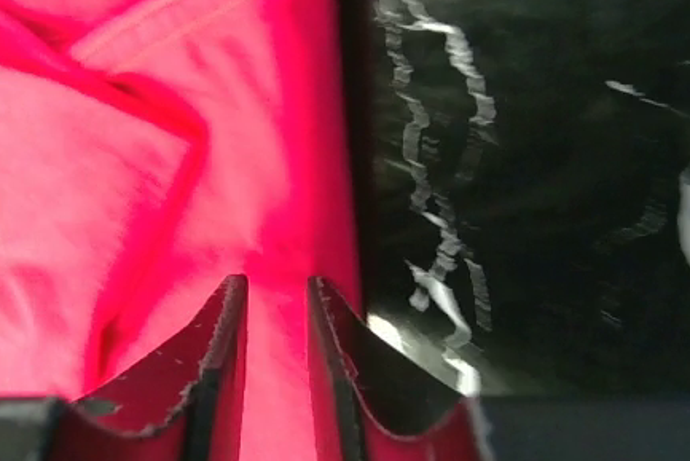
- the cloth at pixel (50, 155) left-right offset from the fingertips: left: 64 millimetres
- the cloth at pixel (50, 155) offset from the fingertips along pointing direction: 44 millimetres
